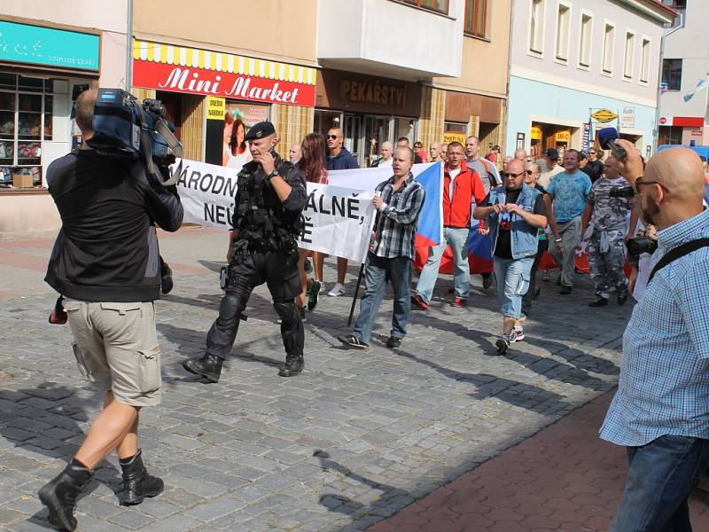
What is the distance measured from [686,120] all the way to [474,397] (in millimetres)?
48008

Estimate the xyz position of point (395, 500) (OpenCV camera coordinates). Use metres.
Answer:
(0.22, 1.24, 5.10)

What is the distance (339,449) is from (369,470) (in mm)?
362

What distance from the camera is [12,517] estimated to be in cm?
449

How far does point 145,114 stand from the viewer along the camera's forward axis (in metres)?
4.35

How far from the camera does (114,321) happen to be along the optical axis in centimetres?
438

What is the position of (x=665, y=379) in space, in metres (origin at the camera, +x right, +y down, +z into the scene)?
(1.04, 0.38, 3.23)

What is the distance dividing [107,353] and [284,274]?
2955 mm

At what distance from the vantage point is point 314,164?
33.3ft

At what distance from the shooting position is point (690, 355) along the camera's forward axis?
317cm

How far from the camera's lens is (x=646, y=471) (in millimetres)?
3211

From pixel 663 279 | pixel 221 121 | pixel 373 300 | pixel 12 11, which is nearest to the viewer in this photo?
pixel 663 279

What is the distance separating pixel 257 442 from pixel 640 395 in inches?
120

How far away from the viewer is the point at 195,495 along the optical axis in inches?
194

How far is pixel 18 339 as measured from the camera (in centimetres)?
820

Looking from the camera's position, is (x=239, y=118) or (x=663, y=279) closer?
(x=663, y=279)

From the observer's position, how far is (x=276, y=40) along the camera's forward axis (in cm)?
1930

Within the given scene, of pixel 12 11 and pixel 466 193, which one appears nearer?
pixel 466 193

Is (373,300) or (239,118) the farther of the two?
(239,118)

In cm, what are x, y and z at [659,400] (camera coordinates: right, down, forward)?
(102, 45, 324)

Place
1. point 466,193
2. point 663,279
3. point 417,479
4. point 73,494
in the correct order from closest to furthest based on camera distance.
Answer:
point 663,279 → point 73,494 → point 417,479 → point 466,193

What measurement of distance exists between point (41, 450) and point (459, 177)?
713 centimetres

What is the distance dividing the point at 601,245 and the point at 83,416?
7689 millimetres
